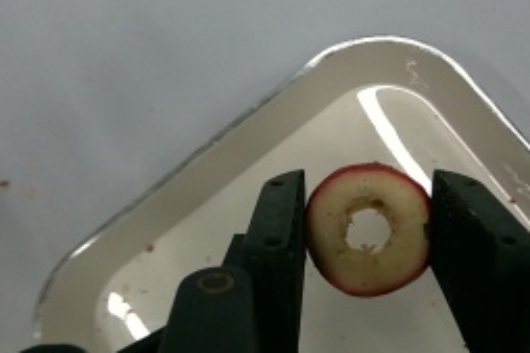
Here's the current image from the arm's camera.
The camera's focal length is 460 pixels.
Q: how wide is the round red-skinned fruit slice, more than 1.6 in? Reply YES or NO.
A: NO
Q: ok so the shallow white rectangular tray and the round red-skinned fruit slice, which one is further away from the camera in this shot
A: shallow white rectangular tray
